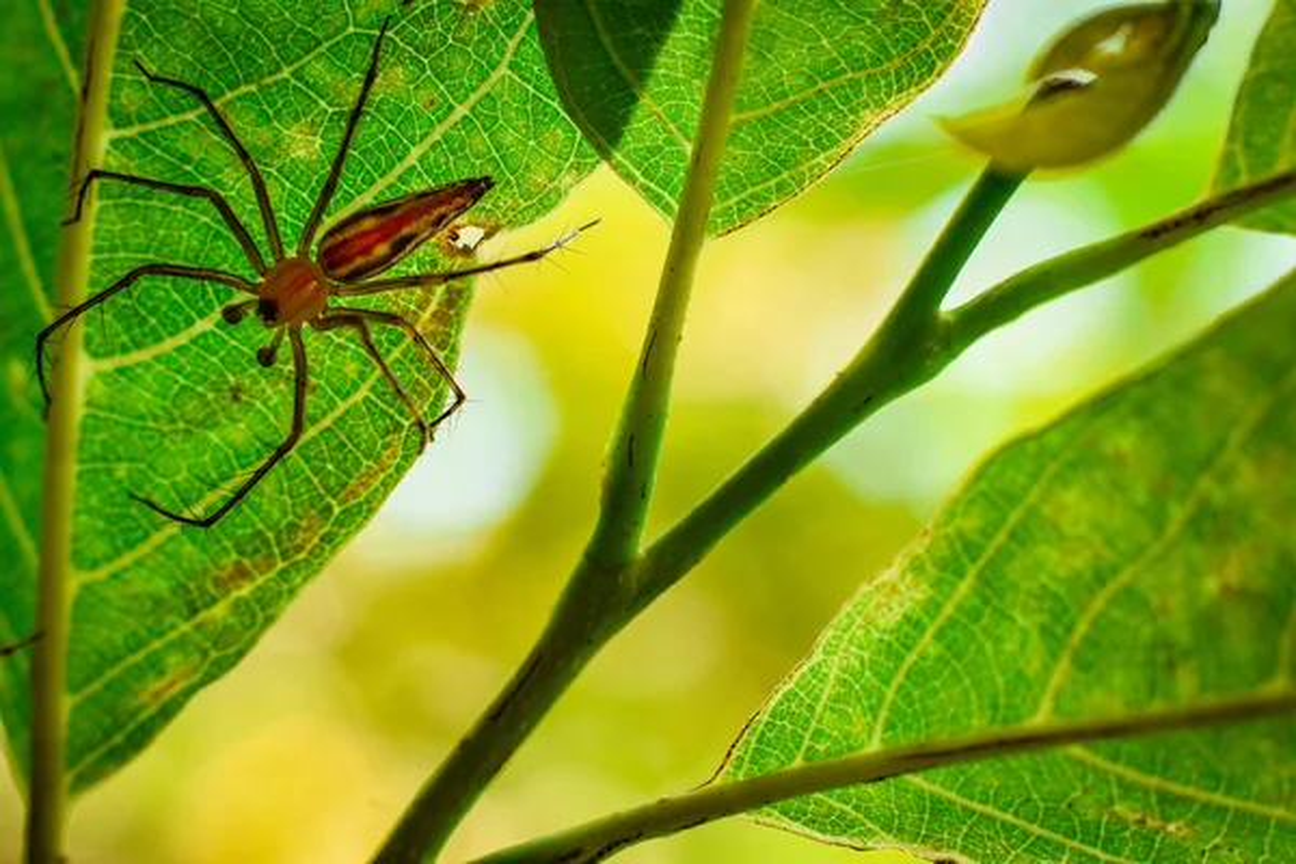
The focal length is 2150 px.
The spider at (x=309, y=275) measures 2.5 cm across.
